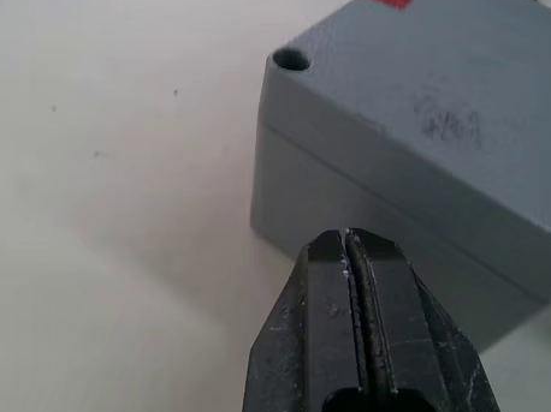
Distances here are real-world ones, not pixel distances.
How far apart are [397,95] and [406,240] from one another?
0.098ft

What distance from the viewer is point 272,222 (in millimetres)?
127

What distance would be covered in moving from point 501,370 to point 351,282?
0.065 metres

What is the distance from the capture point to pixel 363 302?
70 mm

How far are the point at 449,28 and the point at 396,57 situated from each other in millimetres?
23

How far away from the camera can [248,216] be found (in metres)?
0.139

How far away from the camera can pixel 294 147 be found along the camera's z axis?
10.4 cm

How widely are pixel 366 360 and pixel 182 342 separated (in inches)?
2.49

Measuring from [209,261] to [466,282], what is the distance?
65mm

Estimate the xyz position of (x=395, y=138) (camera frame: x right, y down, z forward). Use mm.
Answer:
(22, -13, 88)

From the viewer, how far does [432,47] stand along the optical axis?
0.108 metres

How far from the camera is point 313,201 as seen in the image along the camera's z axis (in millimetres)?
111

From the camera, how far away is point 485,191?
8.2 centimetres

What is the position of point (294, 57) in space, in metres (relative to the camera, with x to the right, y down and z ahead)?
(0.004, -0.031, 0.100)

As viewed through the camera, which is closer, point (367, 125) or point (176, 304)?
point (367, 125)

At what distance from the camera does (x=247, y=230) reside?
0.136 m

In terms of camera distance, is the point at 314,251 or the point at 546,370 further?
the point at 546,370

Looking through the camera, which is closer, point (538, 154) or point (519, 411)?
point (538, 154)

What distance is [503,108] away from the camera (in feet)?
0.320

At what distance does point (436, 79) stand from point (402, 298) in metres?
0.054

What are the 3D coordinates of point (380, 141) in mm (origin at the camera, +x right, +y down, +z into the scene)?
(20, -12, 89)
